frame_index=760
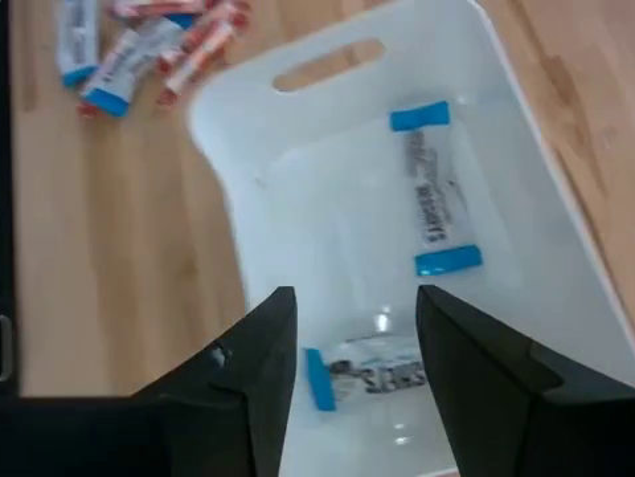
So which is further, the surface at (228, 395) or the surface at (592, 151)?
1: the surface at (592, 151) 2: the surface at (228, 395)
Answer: 1
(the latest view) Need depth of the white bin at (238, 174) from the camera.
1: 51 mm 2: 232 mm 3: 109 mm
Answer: 2
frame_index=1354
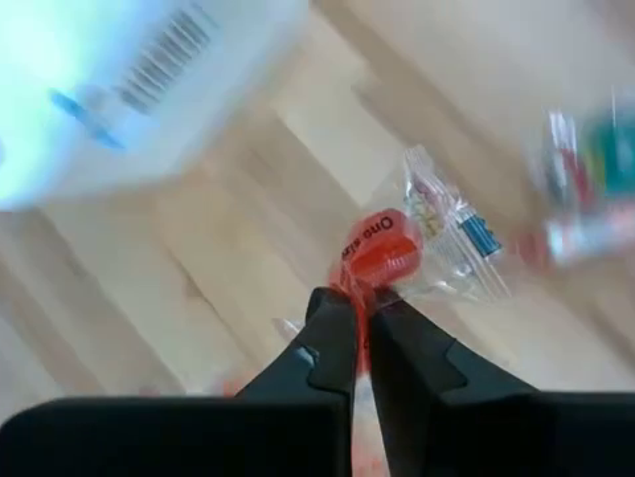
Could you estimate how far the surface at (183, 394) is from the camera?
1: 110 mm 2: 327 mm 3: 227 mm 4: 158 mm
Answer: 3
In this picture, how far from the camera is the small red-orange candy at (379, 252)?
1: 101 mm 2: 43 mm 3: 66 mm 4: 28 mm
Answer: 1
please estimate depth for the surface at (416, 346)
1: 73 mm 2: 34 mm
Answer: 1
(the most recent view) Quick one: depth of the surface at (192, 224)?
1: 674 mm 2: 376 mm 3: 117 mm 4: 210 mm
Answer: 4
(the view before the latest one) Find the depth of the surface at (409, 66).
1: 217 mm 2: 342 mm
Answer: 1
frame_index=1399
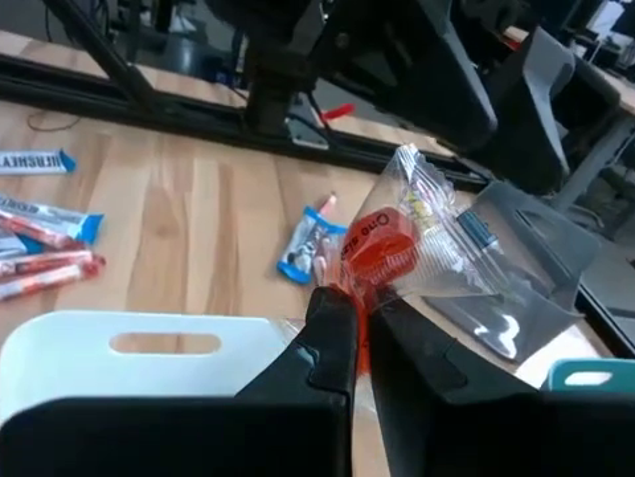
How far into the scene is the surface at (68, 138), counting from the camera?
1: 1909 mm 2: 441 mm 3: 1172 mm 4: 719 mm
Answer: 2
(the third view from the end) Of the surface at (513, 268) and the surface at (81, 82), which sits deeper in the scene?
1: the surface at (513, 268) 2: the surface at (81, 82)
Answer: 2
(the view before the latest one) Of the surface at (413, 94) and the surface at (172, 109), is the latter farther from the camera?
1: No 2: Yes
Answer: 2
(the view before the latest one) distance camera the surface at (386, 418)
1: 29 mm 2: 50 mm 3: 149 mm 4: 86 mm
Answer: 4
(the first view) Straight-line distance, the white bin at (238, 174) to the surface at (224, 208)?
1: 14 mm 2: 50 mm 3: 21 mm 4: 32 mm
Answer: 2
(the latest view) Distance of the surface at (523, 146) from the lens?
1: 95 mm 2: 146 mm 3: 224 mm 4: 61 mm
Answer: 2
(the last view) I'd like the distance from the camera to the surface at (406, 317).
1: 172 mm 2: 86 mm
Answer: 2
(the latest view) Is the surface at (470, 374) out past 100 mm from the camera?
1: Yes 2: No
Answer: 2
